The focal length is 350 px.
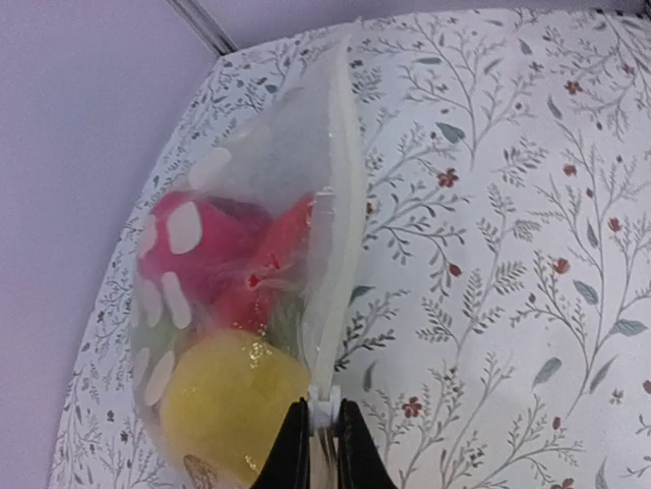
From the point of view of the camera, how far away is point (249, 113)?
43.4cm

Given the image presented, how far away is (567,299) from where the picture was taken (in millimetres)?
193

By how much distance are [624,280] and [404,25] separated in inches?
14.86

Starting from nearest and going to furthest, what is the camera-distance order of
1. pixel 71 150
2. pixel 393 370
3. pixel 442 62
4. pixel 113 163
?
pixel 393 370 → pixel 442 62 → pixel 71 150 → pixel 113 163

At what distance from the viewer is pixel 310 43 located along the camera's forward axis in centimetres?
44.9

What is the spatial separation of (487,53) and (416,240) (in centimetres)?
22.7

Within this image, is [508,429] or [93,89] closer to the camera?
[508,429]

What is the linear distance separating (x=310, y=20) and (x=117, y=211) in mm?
442

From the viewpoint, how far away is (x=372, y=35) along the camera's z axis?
0.40 m

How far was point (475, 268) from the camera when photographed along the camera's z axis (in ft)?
0.76

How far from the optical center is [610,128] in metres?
0.21

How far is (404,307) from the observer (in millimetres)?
245

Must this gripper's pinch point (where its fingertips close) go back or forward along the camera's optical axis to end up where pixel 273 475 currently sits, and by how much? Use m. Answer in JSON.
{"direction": "back", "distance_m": 0.035}

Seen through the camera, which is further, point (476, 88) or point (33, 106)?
point (33, 106)

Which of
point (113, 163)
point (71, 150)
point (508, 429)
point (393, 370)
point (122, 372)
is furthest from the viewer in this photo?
point (113, 163)

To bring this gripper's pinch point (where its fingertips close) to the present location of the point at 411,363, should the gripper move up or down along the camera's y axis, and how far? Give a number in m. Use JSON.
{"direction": "down", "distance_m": 0.034}

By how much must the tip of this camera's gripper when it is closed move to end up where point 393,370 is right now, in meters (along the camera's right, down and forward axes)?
(0.049, 0.040, 0.136)

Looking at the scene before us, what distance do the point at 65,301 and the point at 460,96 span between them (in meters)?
0.57

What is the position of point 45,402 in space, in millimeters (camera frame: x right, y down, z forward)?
(-421, 247, 370)

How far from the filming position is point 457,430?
0.19 meters

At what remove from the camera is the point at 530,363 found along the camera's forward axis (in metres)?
0.19

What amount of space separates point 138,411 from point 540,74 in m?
0.55

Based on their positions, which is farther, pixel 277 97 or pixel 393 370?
pixel 277 97

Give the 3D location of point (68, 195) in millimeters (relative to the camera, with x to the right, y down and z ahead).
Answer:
(-364, -64, 404)

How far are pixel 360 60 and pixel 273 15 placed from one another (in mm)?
254

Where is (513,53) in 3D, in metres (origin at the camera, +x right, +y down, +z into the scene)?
(0.199, -0.195, 0.290)

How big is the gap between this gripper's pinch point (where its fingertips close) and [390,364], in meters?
0.15
